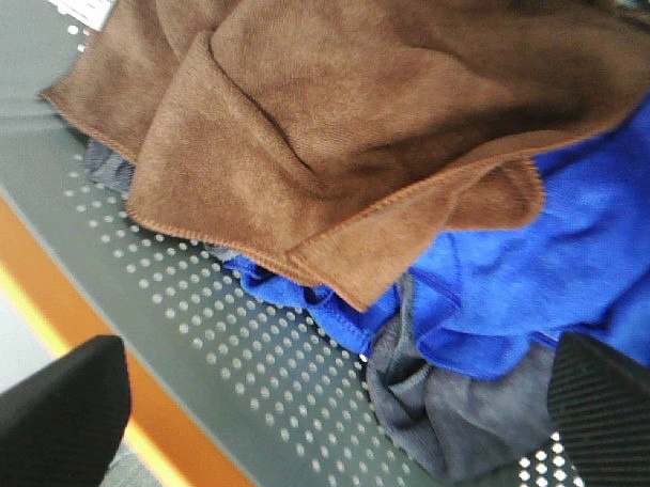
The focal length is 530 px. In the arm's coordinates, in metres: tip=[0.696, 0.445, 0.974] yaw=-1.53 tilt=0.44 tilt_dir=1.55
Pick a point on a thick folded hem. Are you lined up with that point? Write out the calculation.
Thick folded hem: at (449, 192)
Where the gripper would land: (474, 204)
Gap right in the image ≈ -0.008 m
Gap up in the image ≈ 0.010 m
Image right, in the arm's axes = (cos(yaw), sin(yaw)) = (cos(-1.53), sin(-1.53)) = (0.041, -0.999)
Image up, in the arm's axes = (-sin(yaw), cos(yaw)) = (0.999, 0.041)
Move = gap right · image right + gap up · image up = -0.008 · (0.041, -0.999) + 0.010 · (0.999, 0.041) = (0.010, 0.008) m
Target = tip + move = (0.696, 0.445) + (0.010, 0.008) = (0.706, 0.453) m
Distance to move = √(0.010² + 0.008²) = 0.013 m
Lined up (within 0.02 m)? 0.013 < 0.02, so yes
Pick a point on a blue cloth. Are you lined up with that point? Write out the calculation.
Blue cloth: at (599, 235)
Where the gripper would land: (474, 204)
Gap right in the image ≈ 0.056 m
Gap up in the image ≈ -0.008 m
Image right, in the arm's axes = (cos(yaw), sin(yaw)) = (cos(-1.53), sin(-1.53)) = (0.041, -0.999)
Image up, in the arm's axes = (-sin(yaw), cos(yaw)) = (0.999, 0.041)
Move = gap right · image right + gap up · image up = 0.056 · (0.041, -0.999) + (-0.008) · (0.999, 0.041) = (-0.006, -0.056) m
Target = tip + move = (0.696, 0.445) + (-0.006, -0.056) = (0.690, 0.389) m
Distance to move = √((-0.006)² + (-0.056)²) = 0.056 m
Lined up (within 0.02 m)? 0.056 ≥ 0.02, so no
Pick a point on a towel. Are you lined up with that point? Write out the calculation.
Towel: at (353, 116)
Where the gripper would land: (474, 204)
Gap right in the image ≈ -0.055 m
Gap up in the image ≈ 0.040 m
Image right, in the arm's axes = (cos(yaw), sin(yaw)) = (cos(-1.53), sin(-1.53)) = (0.041, -0.999)
Image up, in the arm's axes = (-sin(yaw), cos(yaw)) = (0.999, 0.041)
Move = gap right · image right + gap up · image up = -0.055 · (0.041, -0.999) + 0.040 · (0.999, 0.041) = (0.038, 0.057) m
Target = tip + move = (0.696, 0.445) + (0.038, 0.057) = (0.734, 0.502) m
Distance to move = √(0.038² + 0.057²) = 0.069 m
Lined up (within 0.02 m)? 0.069 ≥ 0.02, so no
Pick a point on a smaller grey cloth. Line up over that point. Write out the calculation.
Smaller grey cloth: at (449, 417)
Where the gripper would land: (474, 204)
Gap right in the image ≈ 0.000 m
Gap up in the image ≈ -0.119 m
Image right, in the arm's axes = (cos(yaw), sin(yaw)) = (cos(-1.53), sin(-1.53)) = (0.041, -0.999)
Image up, in the arm's axes = (-sin(yaw), cos(yaw)) = (0.999, 0.041)
Move = gap right · image right + gap up · image up = 0.000 · (0.041, -0.999) + (-0.119) · (0.999, 0.041) = (-0.119, -0.005) m
Target = tip + move = (0.696, 0.445) + (-0.119, -0.005) = (0.577, 0.440) m
Distance to move = √((-0.119)² + (-0.005)²) = 0.119 m
Already lined up (within 0.02 m)? 0.119 ≥ 0.02, so no
